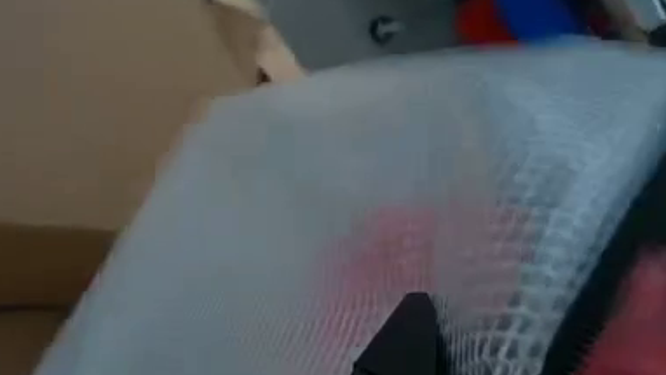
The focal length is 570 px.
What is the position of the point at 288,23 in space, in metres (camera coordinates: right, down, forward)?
(-0.174, -0.659, 2.344)

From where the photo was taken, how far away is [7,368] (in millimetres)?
424

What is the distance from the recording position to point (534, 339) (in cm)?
7.3

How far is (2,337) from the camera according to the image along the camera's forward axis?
0.432 m

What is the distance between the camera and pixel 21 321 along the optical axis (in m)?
0.446

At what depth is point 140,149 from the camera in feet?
1.263

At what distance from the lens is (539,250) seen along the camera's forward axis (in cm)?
8.5

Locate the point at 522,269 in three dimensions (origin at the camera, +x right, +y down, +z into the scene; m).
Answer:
(0.029, 0.013, 0.085)

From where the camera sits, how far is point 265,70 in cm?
80.4

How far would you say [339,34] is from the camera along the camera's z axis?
2.614 metres

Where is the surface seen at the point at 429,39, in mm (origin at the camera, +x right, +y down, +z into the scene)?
(553, -836, 3209)

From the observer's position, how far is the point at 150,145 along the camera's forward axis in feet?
1.283
